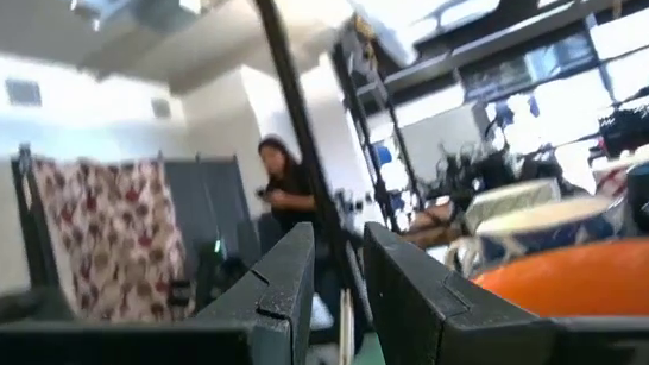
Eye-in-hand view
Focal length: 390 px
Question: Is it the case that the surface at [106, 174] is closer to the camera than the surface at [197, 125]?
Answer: Yes

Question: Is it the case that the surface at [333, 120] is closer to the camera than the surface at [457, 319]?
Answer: No

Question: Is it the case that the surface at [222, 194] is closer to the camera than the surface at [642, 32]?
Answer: Yes

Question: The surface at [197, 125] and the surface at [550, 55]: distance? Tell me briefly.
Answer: distance from the surface at [197, 125] to the surface at [550, 55] is roughly 3.16 metres

